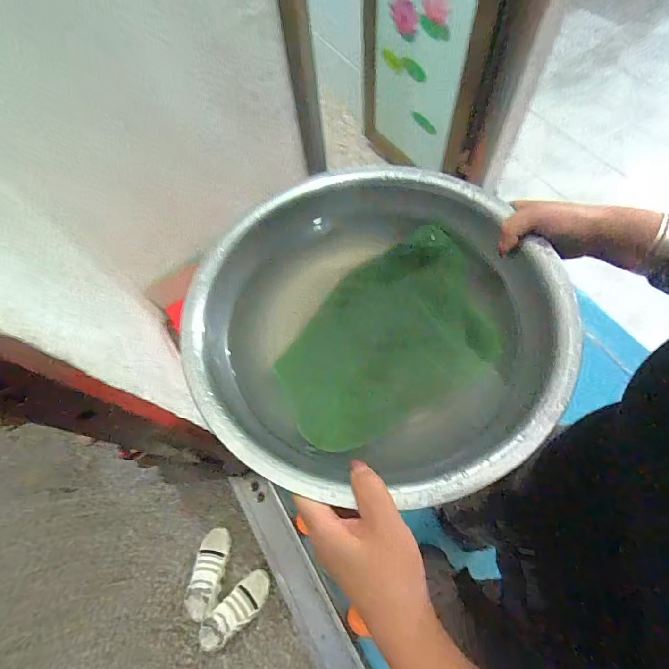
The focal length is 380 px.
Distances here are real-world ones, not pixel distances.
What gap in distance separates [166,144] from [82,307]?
0.451 metres

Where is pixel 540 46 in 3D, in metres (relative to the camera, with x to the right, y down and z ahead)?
(0.676, -0.944, 1.242)

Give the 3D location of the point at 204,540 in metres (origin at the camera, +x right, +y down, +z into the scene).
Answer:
(-0.404, 0.638, 1.174)

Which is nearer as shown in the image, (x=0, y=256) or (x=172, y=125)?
(x=0, y=256)

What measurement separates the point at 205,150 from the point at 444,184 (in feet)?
2.194

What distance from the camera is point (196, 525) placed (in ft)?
3.995

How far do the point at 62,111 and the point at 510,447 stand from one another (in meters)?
0.902

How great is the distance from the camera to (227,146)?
34.99 inches

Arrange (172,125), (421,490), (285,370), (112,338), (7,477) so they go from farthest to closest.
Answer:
(7,477), (172,125), (112,338), (285,370), (421,490)

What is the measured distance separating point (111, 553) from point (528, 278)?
145.1 centimetres

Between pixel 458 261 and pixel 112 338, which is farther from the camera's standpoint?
pixel 112 338

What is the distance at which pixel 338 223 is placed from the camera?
1.499ft

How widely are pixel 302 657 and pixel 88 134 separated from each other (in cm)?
141.1

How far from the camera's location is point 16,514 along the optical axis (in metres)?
1.310

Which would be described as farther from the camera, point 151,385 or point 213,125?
point 213,125

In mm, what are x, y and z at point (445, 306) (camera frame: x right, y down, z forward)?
(122, -31, 416)

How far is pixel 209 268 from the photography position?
1.269 ft

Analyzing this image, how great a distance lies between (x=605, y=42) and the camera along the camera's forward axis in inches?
75.07

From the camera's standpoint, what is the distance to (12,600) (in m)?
1.204

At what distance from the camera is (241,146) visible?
90.5cm

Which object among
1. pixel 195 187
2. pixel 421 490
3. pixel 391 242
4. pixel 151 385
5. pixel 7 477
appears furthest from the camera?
pixel 7 477

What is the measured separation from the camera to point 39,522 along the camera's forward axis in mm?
1280

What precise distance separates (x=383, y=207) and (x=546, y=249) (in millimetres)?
180
